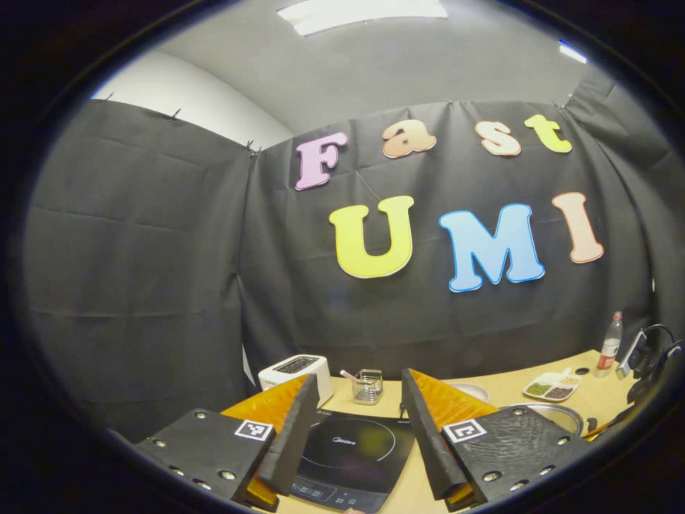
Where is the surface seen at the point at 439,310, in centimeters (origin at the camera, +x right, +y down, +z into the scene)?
(34.2, 21.9, 74.0)

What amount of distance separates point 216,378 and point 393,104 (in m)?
2.767

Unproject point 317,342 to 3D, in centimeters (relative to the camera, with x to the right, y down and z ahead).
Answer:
(-11.1, 40.9, 90.6)

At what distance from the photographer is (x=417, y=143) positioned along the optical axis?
857mm

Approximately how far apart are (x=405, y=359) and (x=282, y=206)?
3.102 ft

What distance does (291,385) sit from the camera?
12.5 centimetres

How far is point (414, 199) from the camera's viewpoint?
82.0cm

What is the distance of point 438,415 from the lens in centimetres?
7.9

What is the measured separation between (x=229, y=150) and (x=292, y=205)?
0.669 metres

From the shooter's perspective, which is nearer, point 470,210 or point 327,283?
point 470,210

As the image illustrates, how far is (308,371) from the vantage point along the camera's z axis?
1.859 feet

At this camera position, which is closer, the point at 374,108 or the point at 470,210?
the point at 470,210

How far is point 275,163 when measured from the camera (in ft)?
3.866

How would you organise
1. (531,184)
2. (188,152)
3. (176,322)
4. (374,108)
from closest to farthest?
1. (531,184)
2. (176,322)
3. (188,152)
4. (374,108)

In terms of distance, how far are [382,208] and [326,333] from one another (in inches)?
24.15

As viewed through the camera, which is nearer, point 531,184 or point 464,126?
point 531,184

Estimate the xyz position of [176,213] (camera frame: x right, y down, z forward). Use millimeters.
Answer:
(-761, -229, 822)

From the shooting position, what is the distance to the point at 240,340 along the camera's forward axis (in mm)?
946

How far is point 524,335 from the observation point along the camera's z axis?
57.9 centimetres

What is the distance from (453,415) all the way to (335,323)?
84.4 centimetres

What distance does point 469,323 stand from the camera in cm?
68.7

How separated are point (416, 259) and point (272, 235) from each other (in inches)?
26.27

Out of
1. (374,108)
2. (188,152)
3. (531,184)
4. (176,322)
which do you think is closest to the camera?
(531,184)
